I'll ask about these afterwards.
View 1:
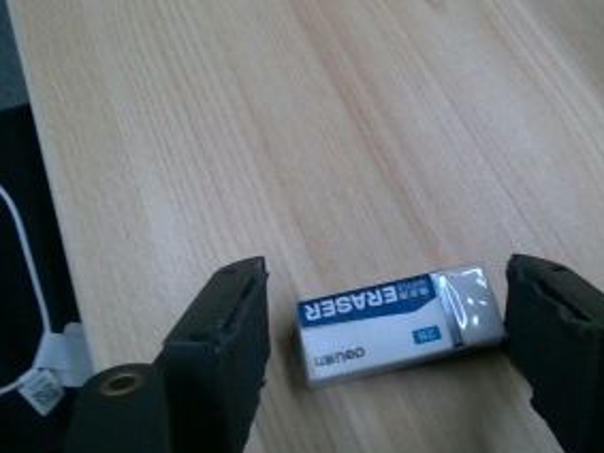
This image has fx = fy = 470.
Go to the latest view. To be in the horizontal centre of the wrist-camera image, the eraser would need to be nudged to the left.
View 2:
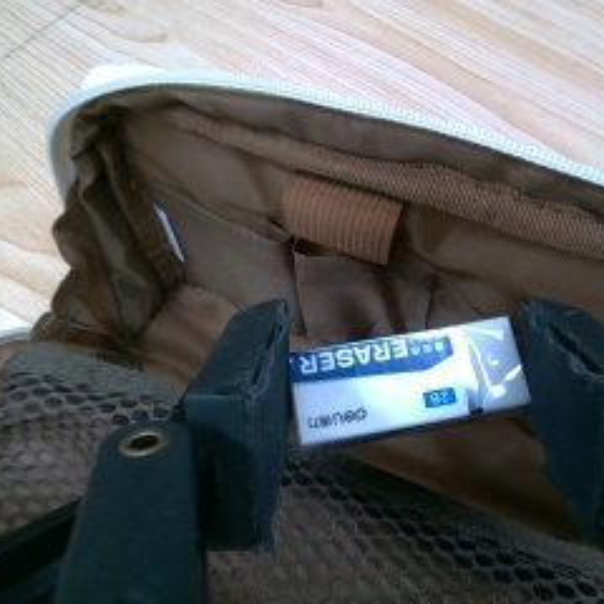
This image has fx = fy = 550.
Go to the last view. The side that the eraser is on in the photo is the right.
